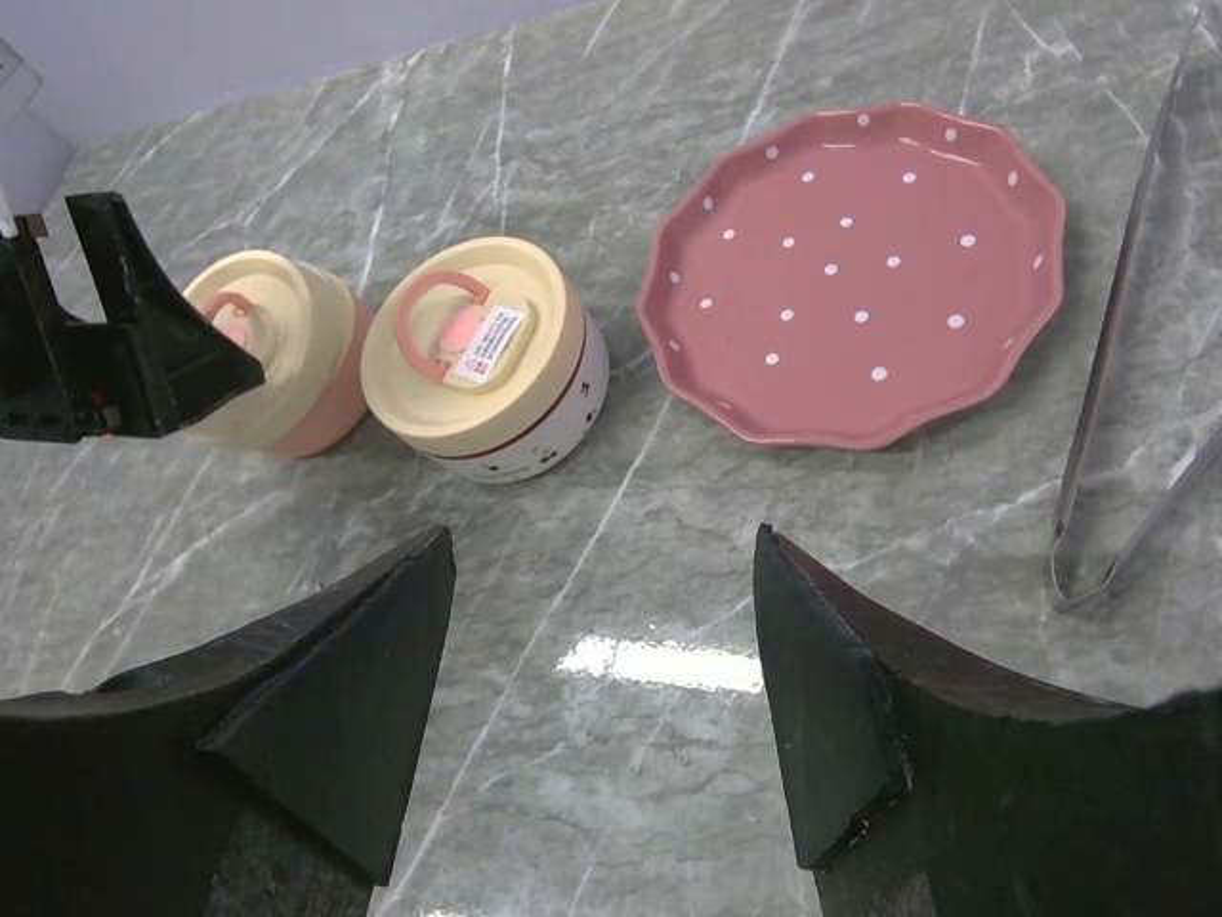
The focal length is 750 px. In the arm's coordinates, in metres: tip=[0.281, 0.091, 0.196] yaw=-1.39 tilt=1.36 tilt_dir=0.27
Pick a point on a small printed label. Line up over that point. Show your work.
Small printed label: pixel (478, 363)
Spot straight below the gripper: (795, 693)
Offset right in the picture ≈ -0.121 m
Offset up in the picture ≈ 0.146 m
Picture right, in the arm's axes = (cos(yaw), sin(yaw)) = (cos(-1.39), sin(-1.39)) = (0.180, -0.984)
Picture up, in the arm's axes = (-sin(yaw), cos(yaw)) = (0.984, 0.180)
Move = offset right * picture right + offset up * picture up = -0.121 * (0.180, -0.984) + 0.146 * (0.984, 0.180) = (0.122, 0.145) m
Goal = tip + move = (0.281, 0.091) + (0.122, 0.145) = (0.403, 0.236) m
Distance to move = sqrt(0.122^2 + 0.145^2) = 0.189 m
Lined up to begin with (within 0.02 m)? 0.189 >= 0.02, so no
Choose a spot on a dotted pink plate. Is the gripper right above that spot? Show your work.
Dotted pink plate: pixel (854, 277)
Spot straight below the gripper: (795, 693)
Offset right in the picture ≈ 0.049 m
Offset up in the picture ≈ 0.190 m
Picture right, in the arm's axes = (cos(yaw), sin(yaw)) = (cos(-1.39), sin(-1.39)) = (0.180, -0.984)
Picture up, in the arm's axes = (-sin(yaw), cos(yaw)) = (0.984, 0.180)
Move = offset right * picture right + offset up * picture up = 0.049 * (0.180, -0.984) + 0.190 * (0.984, 0.180) = (0.196, -0.014) m
Goal = tip + move = (0.281, 0.091) + (0.196, -0.014) = (0.477, 0.077) m
Distance to move = sqrt(0.196^2 + (-0.014)^2) = 0.196 m
Lined up (within 0.02 m)? 0.196 >= 0.02, so no
